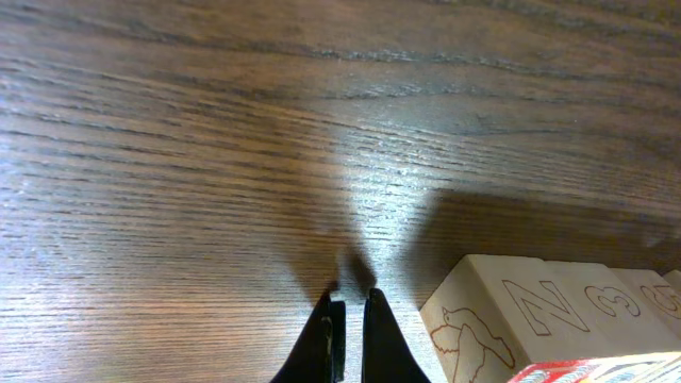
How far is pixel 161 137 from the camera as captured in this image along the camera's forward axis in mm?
56

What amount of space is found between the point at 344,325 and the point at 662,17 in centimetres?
9.0

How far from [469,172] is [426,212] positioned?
1.3 cm

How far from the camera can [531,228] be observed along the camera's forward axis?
0.092m

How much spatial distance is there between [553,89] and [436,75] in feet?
0.083

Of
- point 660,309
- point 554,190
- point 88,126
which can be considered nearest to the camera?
point 88,126

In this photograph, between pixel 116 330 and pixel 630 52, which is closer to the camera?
pixel 630 52

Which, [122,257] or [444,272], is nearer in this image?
[122,257]

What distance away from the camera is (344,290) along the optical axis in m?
0.093

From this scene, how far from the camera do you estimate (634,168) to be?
0.085 meters

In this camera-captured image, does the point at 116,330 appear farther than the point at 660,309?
No

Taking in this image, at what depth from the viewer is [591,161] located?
0.080 meters

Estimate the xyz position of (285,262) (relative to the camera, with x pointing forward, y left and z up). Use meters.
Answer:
(0.081, 0.013, -0.016)

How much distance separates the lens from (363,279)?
0.092m

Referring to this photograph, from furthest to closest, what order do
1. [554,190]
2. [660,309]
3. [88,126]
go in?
[660,309] > [554,190] > [88,126]

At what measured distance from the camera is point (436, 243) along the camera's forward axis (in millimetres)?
88

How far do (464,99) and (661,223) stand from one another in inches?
3.51

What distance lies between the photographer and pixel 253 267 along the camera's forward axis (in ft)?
0.263

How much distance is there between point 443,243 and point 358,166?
36mm

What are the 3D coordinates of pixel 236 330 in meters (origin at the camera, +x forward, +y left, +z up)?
(0.096, 0.029, -0.038)

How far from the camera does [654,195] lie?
0.094 meters

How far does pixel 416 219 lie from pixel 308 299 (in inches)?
1.44

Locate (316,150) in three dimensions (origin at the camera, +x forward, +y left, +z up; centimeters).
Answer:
(6.4, 0.5, 0.8)
